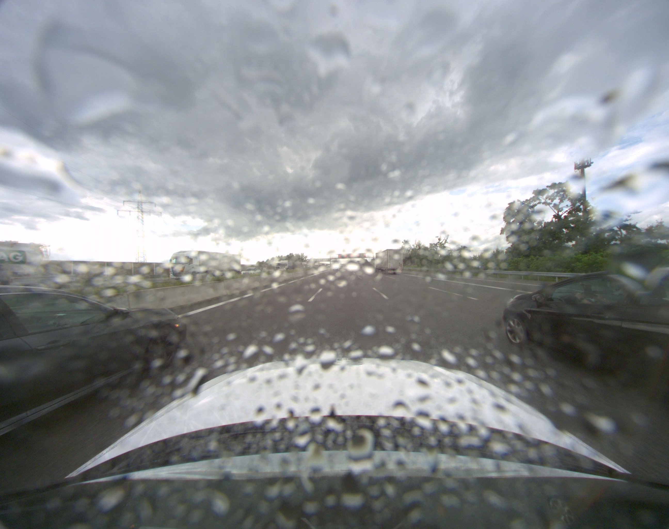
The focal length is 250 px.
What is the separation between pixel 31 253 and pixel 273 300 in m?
23.1

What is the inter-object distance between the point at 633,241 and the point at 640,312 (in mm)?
32900

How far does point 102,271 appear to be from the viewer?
38665mm

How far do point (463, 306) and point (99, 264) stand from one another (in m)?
50.4

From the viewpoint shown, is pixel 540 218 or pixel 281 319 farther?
pixel 540 218

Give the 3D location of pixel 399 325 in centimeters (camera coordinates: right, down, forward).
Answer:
(153, 155, 637)

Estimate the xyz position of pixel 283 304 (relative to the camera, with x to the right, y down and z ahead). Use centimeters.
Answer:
(-227, 167, 1023)

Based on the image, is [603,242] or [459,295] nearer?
[459,295]

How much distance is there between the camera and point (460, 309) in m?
8.32

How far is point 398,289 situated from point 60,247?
28.8 m

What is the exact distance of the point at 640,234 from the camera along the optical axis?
78.4 feet

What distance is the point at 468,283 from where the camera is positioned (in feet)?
62.1

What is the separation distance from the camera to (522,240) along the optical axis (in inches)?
1233

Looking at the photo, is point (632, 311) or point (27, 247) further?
point (27, 247)

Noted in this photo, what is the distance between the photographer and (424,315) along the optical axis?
297 inches

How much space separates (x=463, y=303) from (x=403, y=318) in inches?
150

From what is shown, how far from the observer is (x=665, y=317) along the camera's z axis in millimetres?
2540

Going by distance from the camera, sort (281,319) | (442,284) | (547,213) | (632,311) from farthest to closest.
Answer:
(547,213) > (442,284) > (281,319) > (632,311)

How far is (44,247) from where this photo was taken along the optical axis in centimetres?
2054

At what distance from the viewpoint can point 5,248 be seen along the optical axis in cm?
1832

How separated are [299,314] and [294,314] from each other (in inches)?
6.1

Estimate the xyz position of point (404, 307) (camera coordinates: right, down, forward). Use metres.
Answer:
(2.34, 1.57, 8.98)

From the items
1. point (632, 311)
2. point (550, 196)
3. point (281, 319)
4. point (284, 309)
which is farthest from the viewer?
point (550, 196)
